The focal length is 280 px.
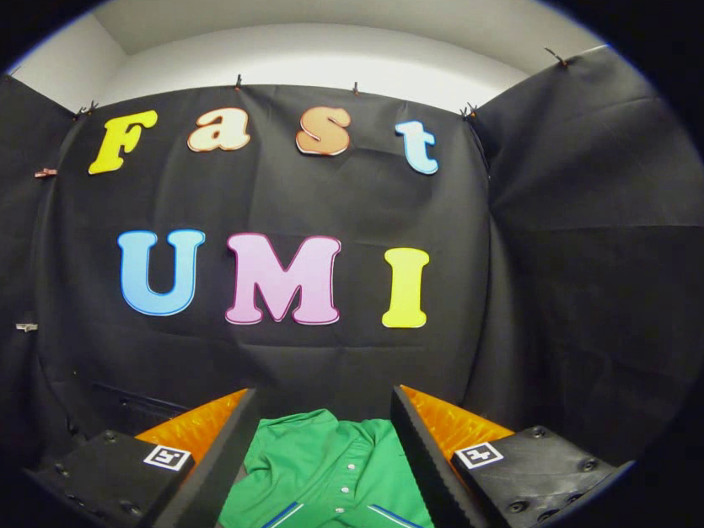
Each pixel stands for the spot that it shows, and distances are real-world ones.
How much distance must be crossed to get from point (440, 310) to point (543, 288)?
14.32 inches

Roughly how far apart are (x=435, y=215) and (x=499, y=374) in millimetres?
678

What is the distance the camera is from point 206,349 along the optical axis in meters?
0.719

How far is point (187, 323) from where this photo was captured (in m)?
0.716

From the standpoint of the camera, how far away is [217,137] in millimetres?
814

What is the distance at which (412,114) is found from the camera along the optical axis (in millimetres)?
1011

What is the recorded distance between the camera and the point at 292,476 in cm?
22.3

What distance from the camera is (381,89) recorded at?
103.2 cm

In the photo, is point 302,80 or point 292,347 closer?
point 292,347

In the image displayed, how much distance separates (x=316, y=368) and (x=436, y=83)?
1.730 meters

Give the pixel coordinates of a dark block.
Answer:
(532, 475)

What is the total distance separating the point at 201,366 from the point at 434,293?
0.807 metres

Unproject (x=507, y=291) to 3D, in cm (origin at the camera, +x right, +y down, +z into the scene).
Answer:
(54.1, 10.1, 84.3)

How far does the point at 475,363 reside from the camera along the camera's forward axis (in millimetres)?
869

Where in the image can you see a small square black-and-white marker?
(168, 457)

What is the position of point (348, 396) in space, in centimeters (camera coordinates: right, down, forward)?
(-0.3, 48.4, 79.4)

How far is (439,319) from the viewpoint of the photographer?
0.891 metres

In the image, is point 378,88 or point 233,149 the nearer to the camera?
point 233,149

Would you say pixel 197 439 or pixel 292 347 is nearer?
pixel 197 439
